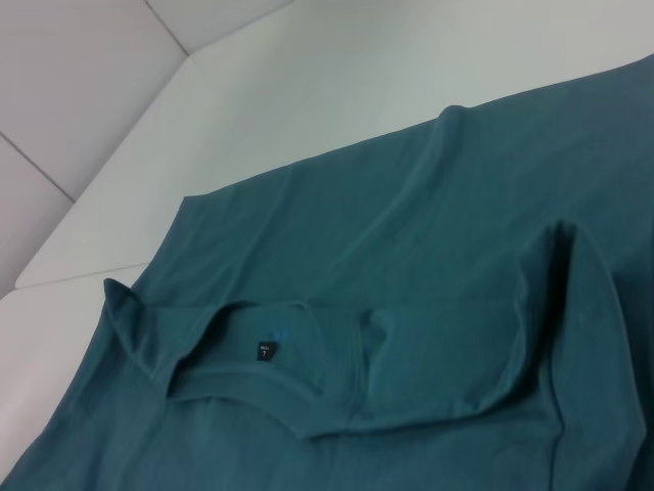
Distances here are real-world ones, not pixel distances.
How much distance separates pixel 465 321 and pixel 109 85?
3.138ft

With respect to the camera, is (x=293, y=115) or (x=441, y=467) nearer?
(x=441, y=467)

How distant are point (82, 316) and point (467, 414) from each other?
1.726ft

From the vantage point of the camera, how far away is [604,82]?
455mm

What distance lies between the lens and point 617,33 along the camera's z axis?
492 mm

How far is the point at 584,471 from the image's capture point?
0.879ft

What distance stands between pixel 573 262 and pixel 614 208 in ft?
0.310

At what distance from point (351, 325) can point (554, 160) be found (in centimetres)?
18.0

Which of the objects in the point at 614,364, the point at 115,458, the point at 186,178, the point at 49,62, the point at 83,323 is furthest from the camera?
the point at 49,62

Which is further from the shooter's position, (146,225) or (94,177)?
(94,177)

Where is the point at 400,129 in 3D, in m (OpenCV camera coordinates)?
(0.063, -0.112, 0.584)

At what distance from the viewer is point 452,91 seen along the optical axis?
0.576 m

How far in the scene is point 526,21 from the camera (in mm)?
583

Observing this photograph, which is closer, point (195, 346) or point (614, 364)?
point (614, 364)

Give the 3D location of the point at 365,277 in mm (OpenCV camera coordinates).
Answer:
(24, 22, 456)

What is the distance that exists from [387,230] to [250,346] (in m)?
0.137

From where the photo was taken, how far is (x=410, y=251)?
447 millimetres

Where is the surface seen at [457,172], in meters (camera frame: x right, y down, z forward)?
(0.096, -0.059, 0.479)

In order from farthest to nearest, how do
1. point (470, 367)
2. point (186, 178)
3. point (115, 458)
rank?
point (186, 178), point (115, 458), point (470, 367)

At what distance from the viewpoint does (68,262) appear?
0.858m

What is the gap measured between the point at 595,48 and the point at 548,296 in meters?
0.282

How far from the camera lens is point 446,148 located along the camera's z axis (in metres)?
0.502

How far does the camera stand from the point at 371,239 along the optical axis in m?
0.483
